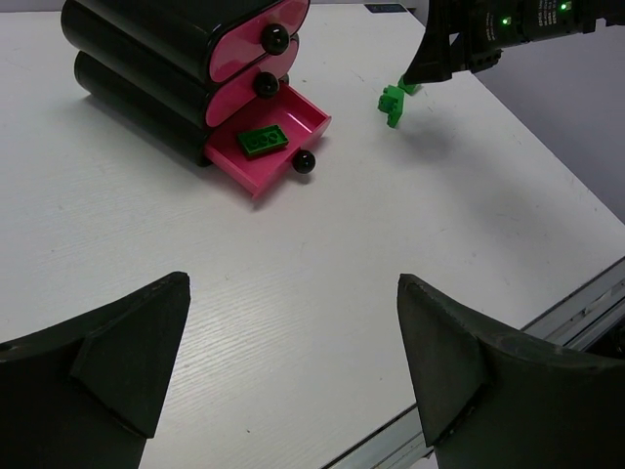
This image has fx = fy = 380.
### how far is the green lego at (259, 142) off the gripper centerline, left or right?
left 2.2 inches

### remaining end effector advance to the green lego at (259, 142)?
~12.9 inches

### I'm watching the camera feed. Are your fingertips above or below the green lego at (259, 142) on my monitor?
below

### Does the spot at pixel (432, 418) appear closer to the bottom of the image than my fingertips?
yes

